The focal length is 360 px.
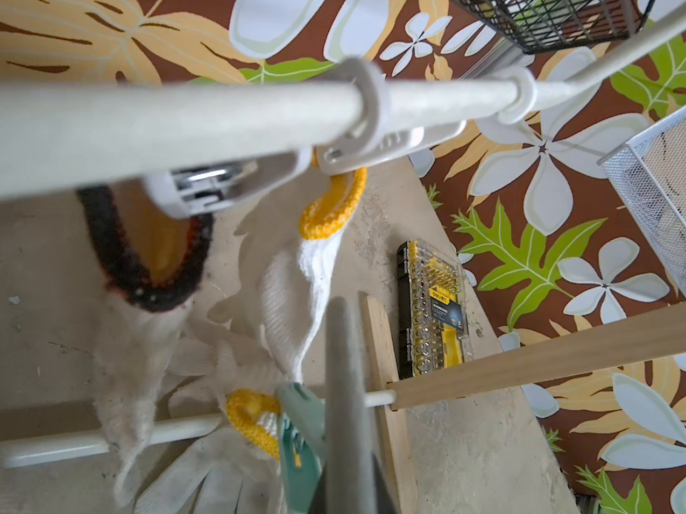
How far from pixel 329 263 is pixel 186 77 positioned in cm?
28.9

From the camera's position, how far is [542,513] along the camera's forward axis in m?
0.522

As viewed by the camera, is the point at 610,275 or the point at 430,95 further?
the point at 610,275

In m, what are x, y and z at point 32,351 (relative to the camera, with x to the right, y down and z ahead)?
(-0.201, 0.058, 0.239)

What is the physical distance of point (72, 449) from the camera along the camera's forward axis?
0.224 meters

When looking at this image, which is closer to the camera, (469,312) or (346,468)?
(346,468)

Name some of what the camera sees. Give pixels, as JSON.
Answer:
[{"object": "white hanger", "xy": [65, 131]}]

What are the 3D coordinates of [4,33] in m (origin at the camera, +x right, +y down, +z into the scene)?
(-0.213, -0.132, 0.238)

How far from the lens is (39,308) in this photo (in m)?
0.250

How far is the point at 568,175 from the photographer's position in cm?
57.6

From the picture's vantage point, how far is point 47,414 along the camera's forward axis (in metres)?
0.232

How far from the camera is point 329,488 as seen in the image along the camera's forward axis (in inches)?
2.74

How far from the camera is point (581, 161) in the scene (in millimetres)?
560

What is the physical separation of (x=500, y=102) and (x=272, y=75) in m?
0.348

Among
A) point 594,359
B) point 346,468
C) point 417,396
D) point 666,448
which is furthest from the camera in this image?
point 666,448

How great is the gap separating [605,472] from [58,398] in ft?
2.653

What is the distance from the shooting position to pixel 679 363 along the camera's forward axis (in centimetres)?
52.3

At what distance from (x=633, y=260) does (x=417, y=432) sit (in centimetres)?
42.0
